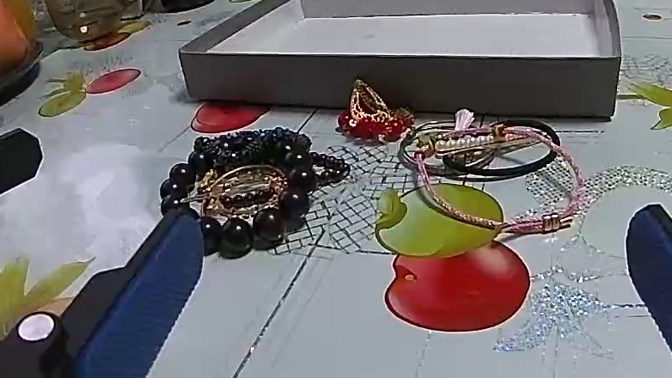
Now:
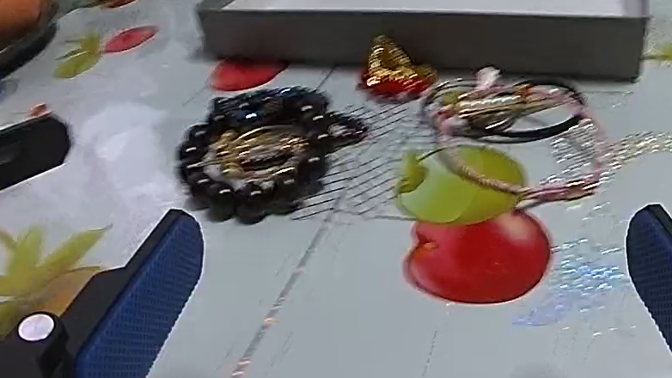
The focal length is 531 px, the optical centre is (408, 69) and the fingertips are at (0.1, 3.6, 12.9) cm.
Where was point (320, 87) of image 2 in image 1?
[302, 129]
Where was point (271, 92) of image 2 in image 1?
[253, 133]
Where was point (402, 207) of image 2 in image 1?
[382, 242]
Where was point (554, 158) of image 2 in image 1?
[530, 194]
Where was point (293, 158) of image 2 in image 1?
[275, 196]
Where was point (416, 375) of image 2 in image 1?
out of view
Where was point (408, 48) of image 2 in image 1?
[386, 92]
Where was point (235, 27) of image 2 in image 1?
[218, 70]
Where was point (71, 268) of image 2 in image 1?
[57, 298]
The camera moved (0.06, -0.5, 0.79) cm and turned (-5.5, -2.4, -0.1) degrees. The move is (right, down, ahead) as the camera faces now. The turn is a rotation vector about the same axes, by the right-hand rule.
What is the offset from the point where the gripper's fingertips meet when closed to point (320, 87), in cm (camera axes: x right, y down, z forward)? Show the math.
In image 1: (302, 129)
Lens distortion: too large to triangulate
Estimated depth ≈ 30.9 cm
Right of the camera = (x − centre x) × depth ÷ focal length = (320 − 408) × 30.9 ÷ 531 = -5.1 cm
Down from the camera = (y − centre y) × depth ÷ focal length = (87 − 69) × 30.9 ÷ 531 = 1.0 cm
From the fingertips = (right, down, depth) − fingertips = (-5.1, 1.0, 30.9) − (0.1, 3.6, 12.9) = (-5.2, -2.6, 18.0) cm
If I closed now, would that point be between the fingertips? no
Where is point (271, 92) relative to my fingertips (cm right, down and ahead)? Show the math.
In image 1: (253, 133)
Lens distortion: too large to triangulate
Estimated depth ≈ 28.3 cm
Right of the camera ≈ -7.5 cm
Down from the camera ≈ 1.2 cm
From the fingertips = (right, down, depth) − fingertips = (-7.5, 1.2, 28.3) − (0.1, 3.6, 12.9) = (-7.6, -2.4, 15.4) cm
If I closed now, would that point be between the fingertips? no
